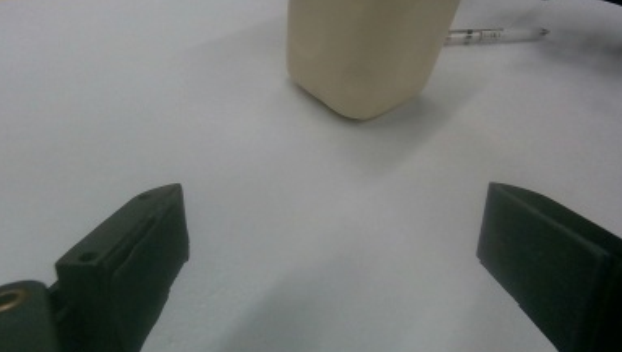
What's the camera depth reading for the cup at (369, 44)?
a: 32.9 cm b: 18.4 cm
b
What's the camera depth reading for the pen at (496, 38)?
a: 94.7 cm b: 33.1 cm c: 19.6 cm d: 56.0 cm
b
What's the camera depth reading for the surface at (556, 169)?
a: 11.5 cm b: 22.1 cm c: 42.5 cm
b
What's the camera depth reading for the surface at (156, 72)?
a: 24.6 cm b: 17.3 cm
a
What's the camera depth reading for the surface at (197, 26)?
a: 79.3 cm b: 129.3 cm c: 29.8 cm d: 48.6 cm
c
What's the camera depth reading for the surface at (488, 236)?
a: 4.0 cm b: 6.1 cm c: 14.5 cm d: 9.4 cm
d
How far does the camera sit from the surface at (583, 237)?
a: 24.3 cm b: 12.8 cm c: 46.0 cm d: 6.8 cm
d
